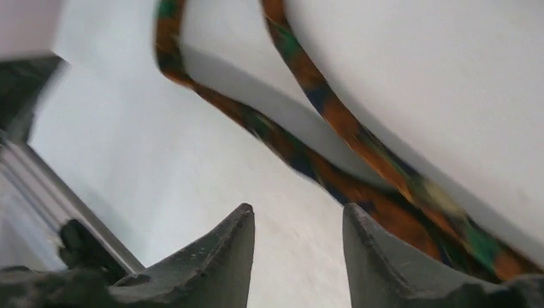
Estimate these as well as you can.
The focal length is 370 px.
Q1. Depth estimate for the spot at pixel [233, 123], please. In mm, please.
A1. about 373mm

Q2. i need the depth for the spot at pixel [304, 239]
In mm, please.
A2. about 344mm

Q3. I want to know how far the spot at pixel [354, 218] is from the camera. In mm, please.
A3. about 119mm

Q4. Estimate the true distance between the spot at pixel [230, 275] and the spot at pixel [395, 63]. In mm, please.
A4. about 241mm

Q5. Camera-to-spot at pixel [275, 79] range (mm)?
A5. about 342mm

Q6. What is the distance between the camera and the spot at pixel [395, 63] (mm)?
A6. about 285mm

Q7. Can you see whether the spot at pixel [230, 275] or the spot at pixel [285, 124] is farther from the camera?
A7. the spot at pixel [285, 124]

